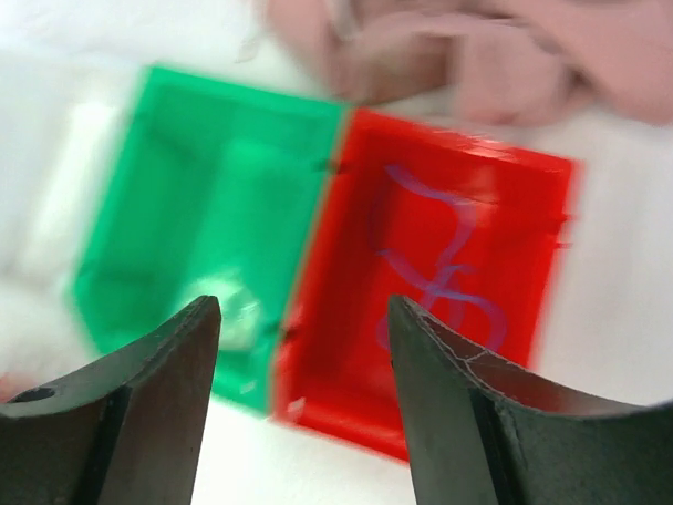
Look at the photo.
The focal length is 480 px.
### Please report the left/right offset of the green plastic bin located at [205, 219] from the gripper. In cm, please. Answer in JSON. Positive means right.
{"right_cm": -6.9}

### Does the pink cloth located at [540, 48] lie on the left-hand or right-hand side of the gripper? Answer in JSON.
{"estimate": "right"}

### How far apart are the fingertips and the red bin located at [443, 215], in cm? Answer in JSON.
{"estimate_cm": 19.0}

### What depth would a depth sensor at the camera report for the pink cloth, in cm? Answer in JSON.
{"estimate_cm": 26.4}

